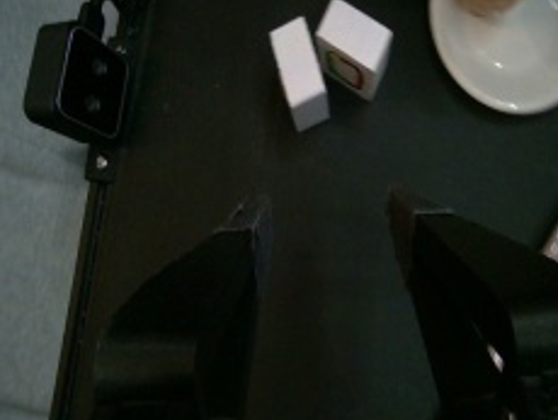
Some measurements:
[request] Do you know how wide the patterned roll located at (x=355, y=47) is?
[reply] 53 millimeters
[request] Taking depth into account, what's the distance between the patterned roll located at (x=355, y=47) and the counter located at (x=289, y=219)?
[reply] 105 millimeters
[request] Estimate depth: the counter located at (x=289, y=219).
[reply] 284 millimeters
